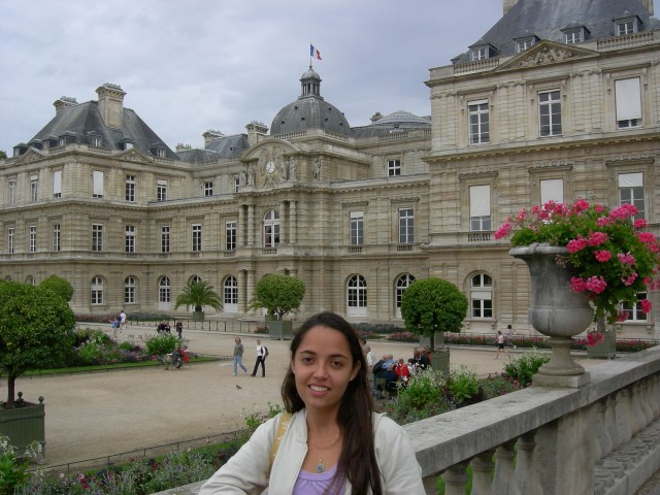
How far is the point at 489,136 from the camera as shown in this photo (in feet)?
110

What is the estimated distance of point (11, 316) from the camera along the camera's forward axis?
43.3 feet

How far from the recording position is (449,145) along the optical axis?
34.3 metres

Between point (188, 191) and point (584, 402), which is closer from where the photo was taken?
point (584, 402)

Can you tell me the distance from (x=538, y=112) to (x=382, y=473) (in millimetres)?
31848

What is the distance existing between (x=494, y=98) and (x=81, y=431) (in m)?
25.4

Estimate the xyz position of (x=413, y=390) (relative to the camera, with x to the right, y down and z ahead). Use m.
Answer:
(1.53, 2.62, 12.71)

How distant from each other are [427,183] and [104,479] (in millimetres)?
34233

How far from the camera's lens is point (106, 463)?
38.5 feet

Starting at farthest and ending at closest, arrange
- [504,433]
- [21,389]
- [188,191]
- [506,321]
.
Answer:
1. [188,191]
2. [506,321]
3. [21,389]
4. [504,433]

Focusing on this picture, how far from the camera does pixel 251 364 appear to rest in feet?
84.0

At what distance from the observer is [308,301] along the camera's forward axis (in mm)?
44875

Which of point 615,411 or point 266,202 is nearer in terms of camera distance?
point 615,411

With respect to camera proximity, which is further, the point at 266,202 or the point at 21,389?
the point at 266,202

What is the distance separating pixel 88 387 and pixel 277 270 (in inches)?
982

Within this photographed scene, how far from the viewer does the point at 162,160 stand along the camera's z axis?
58.9 metres

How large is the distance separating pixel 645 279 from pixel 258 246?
40.2 meters

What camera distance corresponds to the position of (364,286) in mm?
44375

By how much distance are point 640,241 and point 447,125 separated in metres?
27.6

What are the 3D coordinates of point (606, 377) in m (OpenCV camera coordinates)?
(2.74, 1.29, 6.84)

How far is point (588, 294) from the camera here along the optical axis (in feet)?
22.7

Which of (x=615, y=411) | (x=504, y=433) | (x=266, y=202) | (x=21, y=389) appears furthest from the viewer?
(x=266, y=202)

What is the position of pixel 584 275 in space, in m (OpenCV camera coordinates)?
(2.49, 0.28, 6.79)
